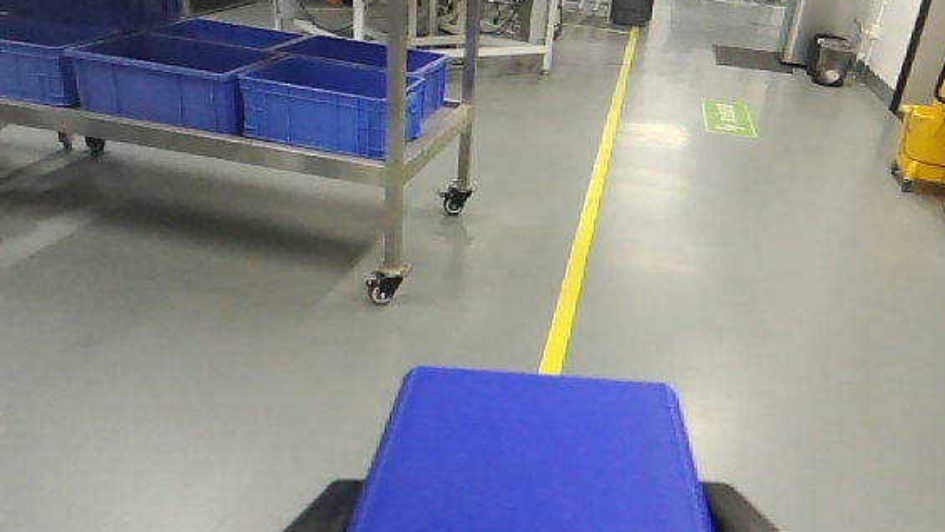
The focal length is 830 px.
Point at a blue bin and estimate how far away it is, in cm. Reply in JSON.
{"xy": [146, 77], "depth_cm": 213.6}
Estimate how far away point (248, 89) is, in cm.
211.7
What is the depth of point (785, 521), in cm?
165.3
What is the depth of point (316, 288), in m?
2.288
